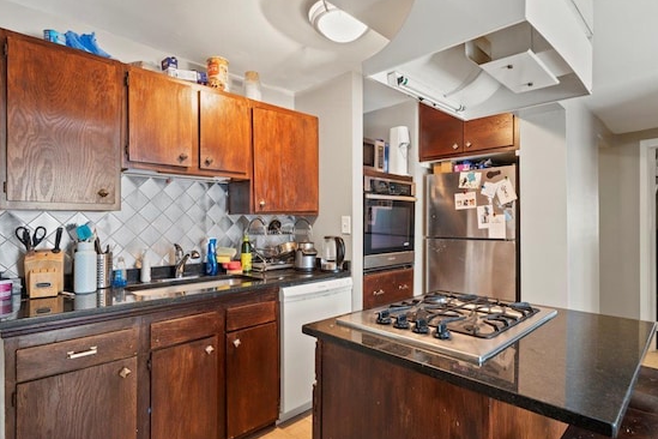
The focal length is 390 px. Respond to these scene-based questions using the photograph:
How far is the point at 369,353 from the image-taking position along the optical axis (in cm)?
115

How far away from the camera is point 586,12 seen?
57.4 inches

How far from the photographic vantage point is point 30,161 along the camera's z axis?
1757 millimetres

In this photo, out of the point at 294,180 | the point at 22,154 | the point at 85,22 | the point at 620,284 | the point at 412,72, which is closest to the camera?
the point at 412,72

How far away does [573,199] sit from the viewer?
2.71 m

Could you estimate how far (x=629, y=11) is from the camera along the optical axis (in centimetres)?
179

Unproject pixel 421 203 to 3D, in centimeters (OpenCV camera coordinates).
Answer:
(80, -14, 333)

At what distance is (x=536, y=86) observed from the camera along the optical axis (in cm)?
138

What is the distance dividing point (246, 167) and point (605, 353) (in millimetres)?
2066

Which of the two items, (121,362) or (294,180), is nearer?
(121,362)

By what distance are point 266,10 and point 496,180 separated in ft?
6.58

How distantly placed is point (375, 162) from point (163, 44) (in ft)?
5.61

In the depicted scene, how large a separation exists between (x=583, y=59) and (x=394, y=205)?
185 centimetres

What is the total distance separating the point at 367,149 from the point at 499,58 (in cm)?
192

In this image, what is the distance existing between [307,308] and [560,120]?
6.96 feet

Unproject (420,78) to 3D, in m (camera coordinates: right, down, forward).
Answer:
(0.32, -0.49, 1.33)

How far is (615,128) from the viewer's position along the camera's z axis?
3.91m

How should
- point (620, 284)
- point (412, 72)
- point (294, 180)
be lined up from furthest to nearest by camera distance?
point (620, 284)
point (294, 180)
point (412, 72)

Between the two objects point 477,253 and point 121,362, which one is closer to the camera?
point 121,362

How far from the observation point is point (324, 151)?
9.63ft

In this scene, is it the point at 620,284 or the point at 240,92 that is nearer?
the point at 240,92

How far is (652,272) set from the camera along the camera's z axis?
12.3 ft

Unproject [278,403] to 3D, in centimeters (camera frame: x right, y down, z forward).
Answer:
(-30, 110, 235)
